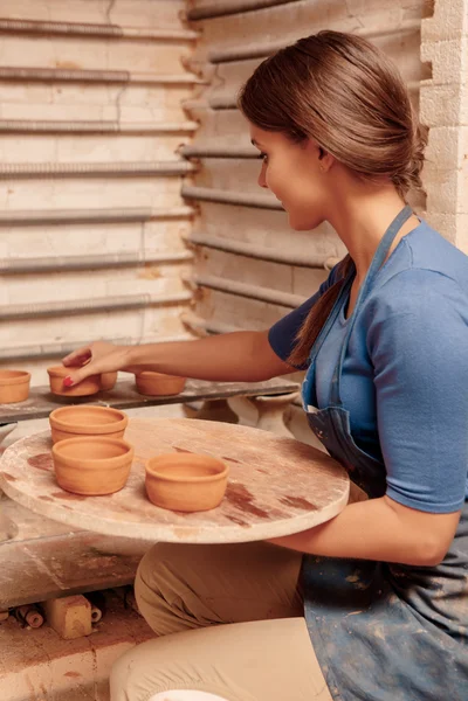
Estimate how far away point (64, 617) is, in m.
2.74
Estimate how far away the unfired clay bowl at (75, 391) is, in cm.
311.3
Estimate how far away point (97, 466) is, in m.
1.77
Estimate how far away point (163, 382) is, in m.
3.25
